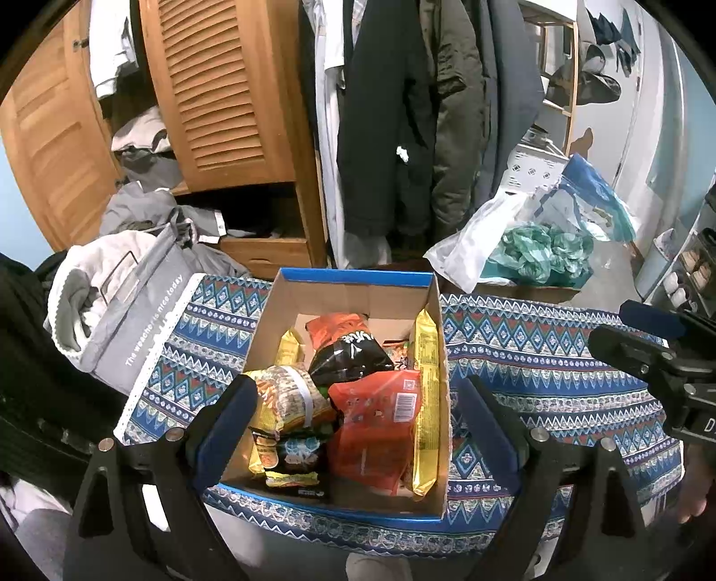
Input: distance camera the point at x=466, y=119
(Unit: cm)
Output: 39.8 centimetres
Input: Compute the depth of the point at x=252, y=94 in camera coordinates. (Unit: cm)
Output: 47.1 centimetres
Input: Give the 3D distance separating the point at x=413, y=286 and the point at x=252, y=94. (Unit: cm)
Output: 57.0 centimetres
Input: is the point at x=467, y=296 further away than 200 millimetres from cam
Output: Yes
